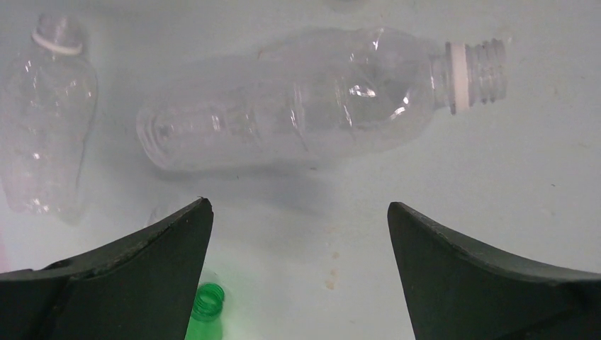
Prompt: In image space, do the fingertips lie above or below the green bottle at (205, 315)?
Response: In the image, the fingertips are above the green bottle at (205, 315).

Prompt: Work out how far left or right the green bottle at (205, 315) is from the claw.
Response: Probably 8.0 cm to the left.

